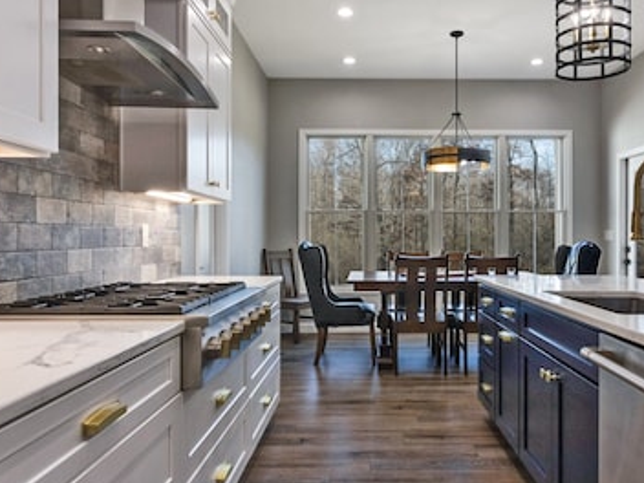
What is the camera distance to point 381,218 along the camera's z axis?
22.6 feet

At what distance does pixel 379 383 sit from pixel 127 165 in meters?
2.53

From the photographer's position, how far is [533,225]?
22.2 ft

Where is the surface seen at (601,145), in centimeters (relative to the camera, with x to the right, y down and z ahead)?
(340, -117, 657)

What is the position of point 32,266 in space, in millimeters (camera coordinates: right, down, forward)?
(-1020, 88, 2146)

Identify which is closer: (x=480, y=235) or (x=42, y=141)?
(x=42, y=141)

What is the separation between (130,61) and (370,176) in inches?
195

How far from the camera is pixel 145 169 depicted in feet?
9.16

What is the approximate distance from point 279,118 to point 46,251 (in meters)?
4.91

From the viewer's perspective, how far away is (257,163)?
6185 mm

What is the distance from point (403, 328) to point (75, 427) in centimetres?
376

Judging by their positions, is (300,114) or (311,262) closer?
(311,262)

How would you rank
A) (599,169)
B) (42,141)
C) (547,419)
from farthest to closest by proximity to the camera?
(599,169), (547,419), (42,141)

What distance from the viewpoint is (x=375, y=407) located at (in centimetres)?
374

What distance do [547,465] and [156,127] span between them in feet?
7.50

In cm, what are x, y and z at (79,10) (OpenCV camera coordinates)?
(-81, -79, 203)

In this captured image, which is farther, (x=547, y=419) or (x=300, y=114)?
(x=300, y=114)

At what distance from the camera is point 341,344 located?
6022mm

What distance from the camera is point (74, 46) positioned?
195 cm

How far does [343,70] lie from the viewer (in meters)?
6.51

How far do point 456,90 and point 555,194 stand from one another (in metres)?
1.78

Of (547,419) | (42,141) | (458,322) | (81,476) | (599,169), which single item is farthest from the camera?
(599,169)

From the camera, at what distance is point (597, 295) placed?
231 cm
